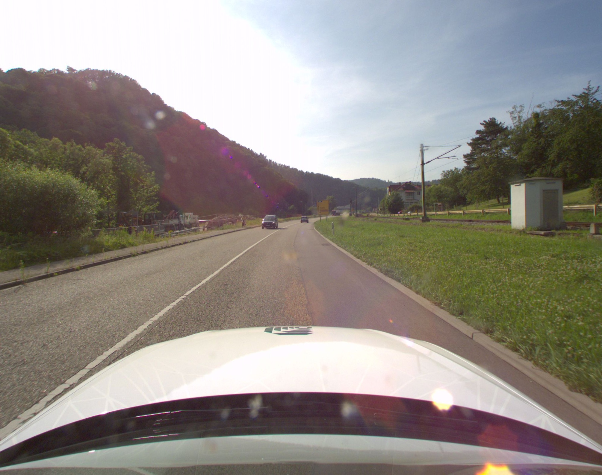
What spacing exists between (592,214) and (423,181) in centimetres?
1180

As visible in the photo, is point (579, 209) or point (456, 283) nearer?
point (456, 283)

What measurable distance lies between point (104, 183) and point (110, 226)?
19.5 meters

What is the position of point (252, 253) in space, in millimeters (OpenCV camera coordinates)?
(-2214, 659, 12781)

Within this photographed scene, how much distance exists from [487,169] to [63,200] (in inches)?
2361

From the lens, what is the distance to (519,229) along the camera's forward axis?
15630 millimetres

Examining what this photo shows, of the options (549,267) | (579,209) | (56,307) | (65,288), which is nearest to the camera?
(56,307)

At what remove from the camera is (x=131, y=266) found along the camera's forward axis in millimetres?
9138

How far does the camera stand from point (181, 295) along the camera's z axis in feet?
19.1

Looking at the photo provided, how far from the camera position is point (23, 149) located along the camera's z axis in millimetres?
20763

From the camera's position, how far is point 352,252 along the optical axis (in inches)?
460

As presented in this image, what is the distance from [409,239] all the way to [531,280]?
8.25 metres

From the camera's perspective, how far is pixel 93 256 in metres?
10.8

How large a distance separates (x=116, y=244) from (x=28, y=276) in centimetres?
676

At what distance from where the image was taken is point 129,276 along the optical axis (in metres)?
7.59

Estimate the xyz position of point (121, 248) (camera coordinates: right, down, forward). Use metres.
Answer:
(-8.41, 0.48, 13.08)

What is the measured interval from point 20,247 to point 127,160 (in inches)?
1575

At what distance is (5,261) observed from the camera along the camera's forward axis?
26.4 feet

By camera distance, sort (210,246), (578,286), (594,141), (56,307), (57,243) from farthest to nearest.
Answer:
(594,141)
(210,246)
(57,243)
(578,286)
(56,307)

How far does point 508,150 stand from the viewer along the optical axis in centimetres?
5642

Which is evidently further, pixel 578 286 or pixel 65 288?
pixel 65 288

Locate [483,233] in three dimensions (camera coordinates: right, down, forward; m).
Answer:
(9.33, -0.24, 15.65)

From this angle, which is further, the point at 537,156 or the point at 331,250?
the point at 537,156
